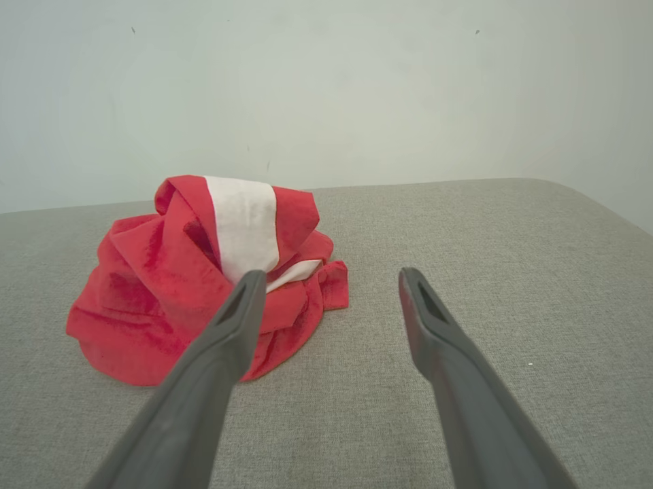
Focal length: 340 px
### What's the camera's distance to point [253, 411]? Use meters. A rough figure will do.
0.20 meters

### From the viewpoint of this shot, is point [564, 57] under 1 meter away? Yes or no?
yes

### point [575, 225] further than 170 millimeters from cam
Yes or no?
yes

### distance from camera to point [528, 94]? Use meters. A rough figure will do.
0.61 meters

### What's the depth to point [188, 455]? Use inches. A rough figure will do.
2 inches

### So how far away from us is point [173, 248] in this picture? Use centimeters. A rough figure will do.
19 centimeters

